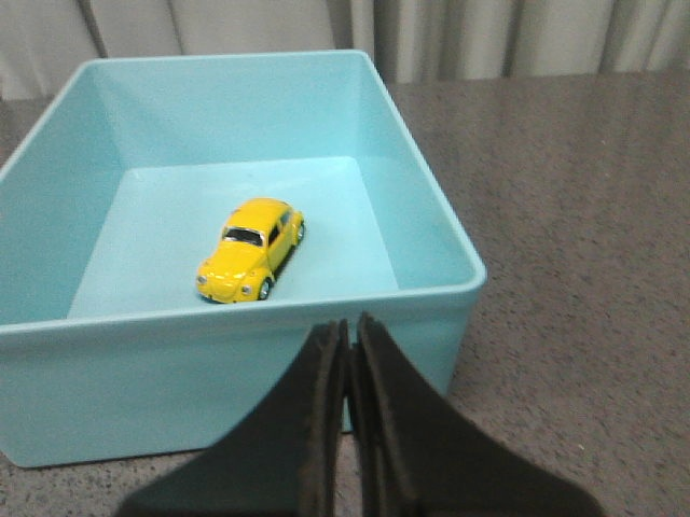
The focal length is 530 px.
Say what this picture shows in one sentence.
A yellow toy car sits inside a light blue open box on a speckled surface, with a dark gripper in the foreground.

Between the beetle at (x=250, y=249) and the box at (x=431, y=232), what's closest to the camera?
The box is closest.

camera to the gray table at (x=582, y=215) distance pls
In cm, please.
That's 45.1 cm.

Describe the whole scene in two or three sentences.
A light blue, open-topped rectangular box rests on a speckled gray-brown surface, and a small yellow toy car is inside it. Pale, pleated material that looks like a curtain runs along the back. The dark fingers of a gripper reach up from the bottom edge in front of the box.

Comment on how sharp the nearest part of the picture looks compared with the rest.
The dark gripper in the foreground is blurry, while what lies beyond it is clearer.

